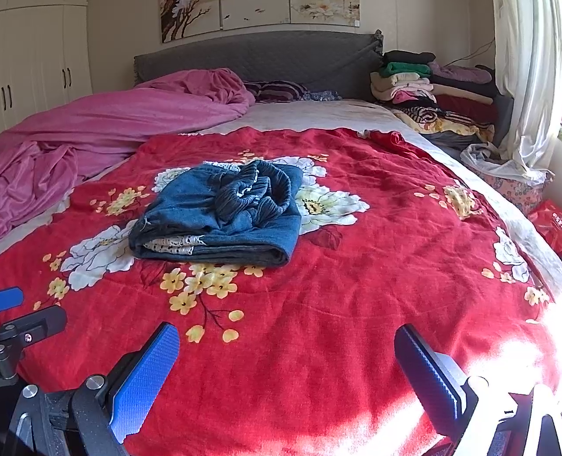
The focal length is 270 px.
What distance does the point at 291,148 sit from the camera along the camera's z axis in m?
0.614

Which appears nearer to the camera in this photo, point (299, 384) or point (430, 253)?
point (299, 384)

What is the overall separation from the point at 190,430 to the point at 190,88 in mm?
1314

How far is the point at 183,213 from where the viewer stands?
262 mm

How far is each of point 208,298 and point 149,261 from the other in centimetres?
9.3

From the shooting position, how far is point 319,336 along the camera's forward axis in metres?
0.195

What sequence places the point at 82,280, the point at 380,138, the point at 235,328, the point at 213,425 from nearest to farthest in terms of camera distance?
the point at 213,425 < the point at 235,328 < the point at 82,280 < the point at 380,138

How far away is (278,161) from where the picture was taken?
51.6cm

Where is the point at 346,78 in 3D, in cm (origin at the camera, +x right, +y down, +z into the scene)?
(51.1, -120.8, 186.5)

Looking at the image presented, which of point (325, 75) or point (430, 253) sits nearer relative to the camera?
point (430, 253)

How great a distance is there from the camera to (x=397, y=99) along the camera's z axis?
1493mm

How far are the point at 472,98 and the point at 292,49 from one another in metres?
1.395

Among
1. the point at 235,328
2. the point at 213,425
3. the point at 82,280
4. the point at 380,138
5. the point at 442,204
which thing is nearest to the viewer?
the point at 213,425

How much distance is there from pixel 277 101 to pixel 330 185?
5.030ft

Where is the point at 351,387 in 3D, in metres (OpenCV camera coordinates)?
(0.050, 0.111, 0.160)

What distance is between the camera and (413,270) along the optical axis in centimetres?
24.8

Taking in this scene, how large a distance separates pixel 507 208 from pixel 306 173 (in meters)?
0.388

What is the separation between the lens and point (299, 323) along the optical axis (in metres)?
0.206

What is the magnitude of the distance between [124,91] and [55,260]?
70.6 centimetres

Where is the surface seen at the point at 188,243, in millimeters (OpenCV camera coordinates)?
(-96, 15, 268)

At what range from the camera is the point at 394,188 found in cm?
40.7

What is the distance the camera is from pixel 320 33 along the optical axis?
1779mm

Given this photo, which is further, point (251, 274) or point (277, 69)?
point (277, 69)
